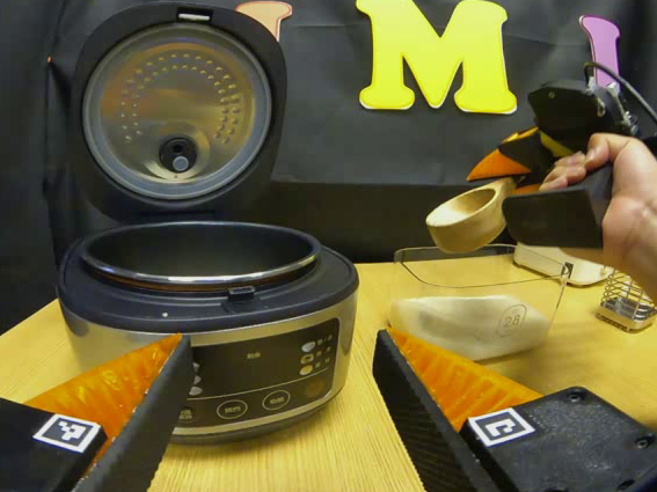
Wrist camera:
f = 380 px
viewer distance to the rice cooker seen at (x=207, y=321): 17cm
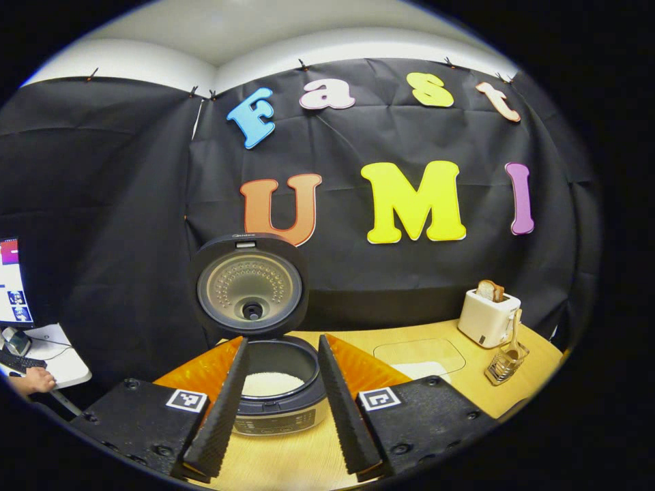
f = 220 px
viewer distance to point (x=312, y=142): 68cm
